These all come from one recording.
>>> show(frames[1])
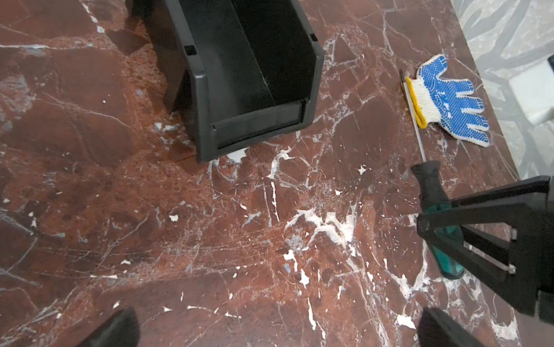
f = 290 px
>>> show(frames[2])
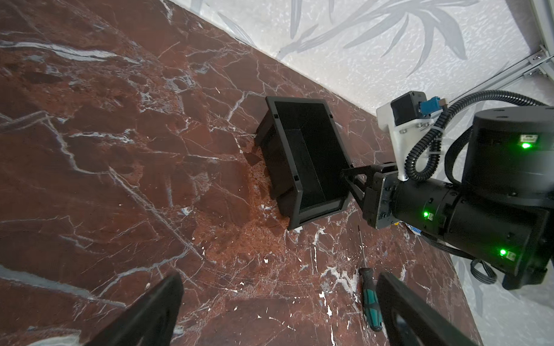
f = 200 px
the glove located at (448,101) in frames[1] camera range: 47.9cm.
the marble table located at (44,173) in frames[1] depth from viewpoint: 19.7cm.
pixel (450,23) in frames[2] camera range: 47.0cm.
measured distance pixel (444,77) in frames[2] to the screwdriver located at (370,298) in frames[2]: 63.9cm.
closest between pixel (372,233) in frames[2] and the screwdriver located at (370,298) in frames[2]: The screwdriver located at (370,298) in frames[2].
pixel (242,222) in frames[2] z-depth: 28.3cm.
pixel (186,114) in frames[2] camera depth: 29.8cm.
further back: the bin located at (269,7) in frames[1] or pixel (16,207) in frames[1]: The bin located at (269,7) in frames[1].
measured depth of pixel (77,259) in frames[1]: 19.3cm.
